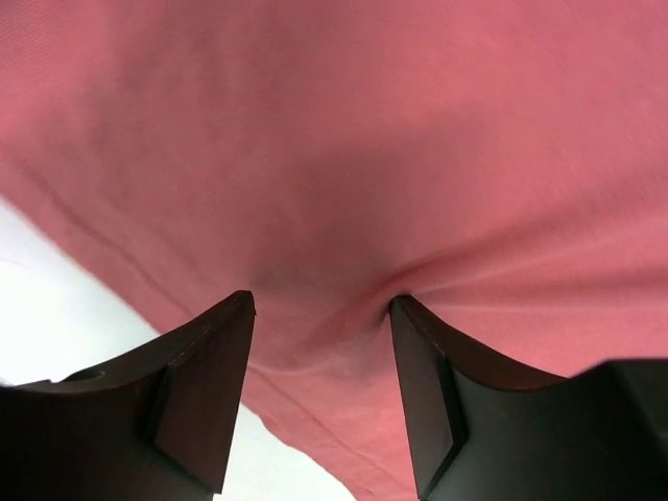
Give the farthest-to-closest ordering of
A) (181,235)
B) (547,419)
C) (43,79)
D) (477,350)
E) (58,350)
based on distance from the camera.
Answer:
1. (58,350)
2. (181,235)
3. (43,79)
4. (477,350)
5. (547,419)

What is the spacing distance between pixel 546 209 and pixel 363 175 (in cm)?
5.3

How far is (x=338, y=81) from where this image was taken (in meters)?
0.103

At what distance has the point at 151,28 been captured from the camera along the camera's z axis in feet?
0.333

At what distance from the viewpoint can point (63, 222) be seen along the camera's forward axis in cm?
15.1

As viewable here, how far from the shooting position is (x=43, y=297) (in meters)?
0.183

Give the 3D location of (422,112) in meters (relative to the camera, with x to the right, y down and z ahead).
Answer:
(0.022, -0.037, 0.104)

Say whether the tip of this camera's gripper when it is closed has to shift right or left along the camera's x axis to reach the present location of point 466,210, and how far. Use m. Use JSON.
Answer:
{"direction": "right", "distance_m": 0.044}

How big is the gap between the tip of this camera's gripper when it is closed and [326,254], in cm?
2.0

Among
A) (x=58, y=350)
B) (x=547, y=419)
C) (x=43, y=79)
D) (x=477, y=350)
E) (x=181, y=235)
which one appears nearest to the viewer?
(x=547, y=419)

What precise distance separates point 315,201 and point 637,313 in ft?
0.366

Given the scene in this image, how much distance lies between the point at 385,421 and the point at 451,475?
0.123 metres

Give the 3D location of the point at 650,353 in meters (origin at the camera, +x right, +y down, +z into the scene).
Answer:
(0.111, 0.034, 0.142)

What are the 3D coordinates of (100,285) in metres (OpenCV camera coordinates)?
(-0.100, 0.012, 0.171)

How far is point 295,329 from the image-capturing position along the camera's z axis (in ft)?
0.530

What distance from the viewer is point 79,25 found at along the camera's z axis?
10.4cm

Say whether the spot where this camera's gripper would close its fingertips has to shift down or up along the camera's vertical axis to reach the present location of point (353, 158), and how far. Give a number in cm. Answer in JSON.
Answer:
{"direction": "up", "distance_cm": 4.4}

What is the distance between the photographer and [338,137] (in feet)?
0.368

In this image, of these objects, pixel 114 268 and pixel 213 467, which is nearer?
pixel 213 467

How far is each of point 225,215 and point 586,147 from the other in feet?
0.351

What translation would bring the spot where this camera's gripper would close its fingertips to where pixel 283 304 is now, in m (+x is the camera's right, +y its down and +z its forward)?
(-0.015, 0.002, 0.007)

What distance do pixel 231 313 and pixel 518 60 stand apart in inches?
3.97

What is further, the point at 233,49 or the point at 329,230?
the point at 329,230

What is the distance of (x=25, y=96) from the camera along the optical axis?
0.393ft

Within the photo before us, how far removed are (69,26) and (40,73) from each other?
0.019 m

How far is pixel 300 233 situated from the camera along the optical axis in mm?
136
